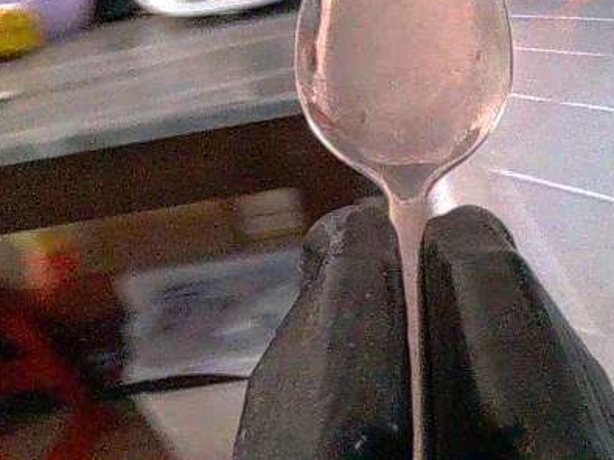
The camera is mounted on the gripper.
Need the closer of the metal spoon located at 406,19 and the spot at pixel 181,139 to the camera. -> metal spoon located at 406,19
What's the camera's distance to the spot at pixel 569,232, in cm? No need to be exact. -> 26
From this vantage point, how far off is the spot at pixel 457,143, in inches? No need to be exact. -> 5
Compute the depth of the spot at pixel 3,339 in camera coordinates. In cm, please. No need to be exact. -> 108
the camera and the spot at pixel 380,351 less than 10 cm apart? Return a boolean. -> true
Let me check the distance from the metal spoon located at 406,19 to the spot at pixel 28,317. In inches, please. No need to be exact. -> 43
